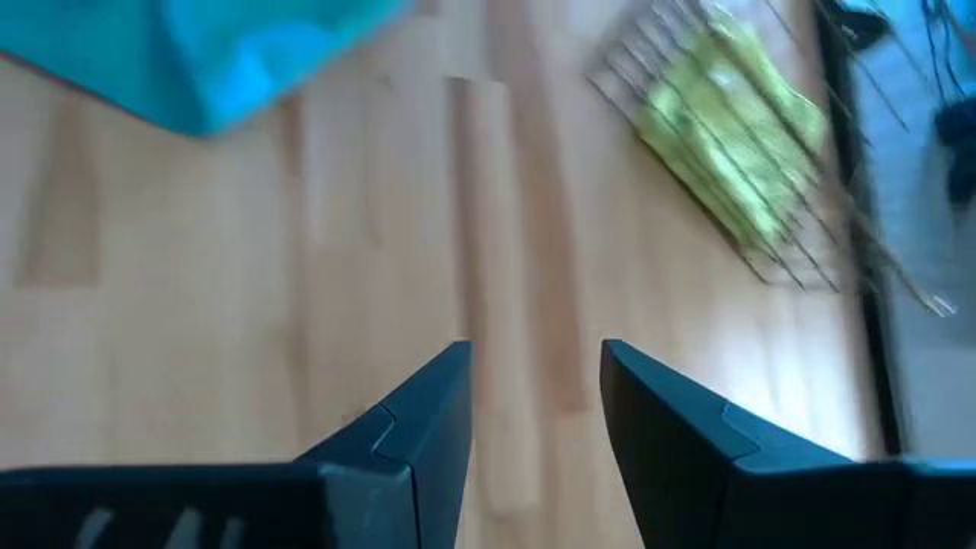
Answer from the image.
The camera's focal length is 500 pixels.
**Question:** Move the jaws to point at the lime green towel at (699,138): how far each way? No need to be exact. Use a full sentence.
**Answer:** The sideways and vertical offset from the gripper's axis to the lime green towel at (699,138) is 15 cm to the right and 2 cm up.

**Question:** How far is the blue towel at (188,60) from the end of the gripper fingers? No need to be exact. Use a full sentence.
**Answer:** The distance separating the blue towel at (188,60) from the fingertips is 25 cm.

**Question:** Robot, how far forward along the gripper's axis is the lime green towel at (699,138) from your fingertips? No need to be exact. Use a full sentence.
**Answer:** Moving straight along its axis, the tool tip reaches the level of the lime green towel at (699,138) after 30 cm.

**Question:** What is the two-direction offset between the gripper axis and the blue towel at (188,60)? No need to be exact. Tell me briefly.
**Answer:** You'd move 16 cm to the left and 7 cm up.

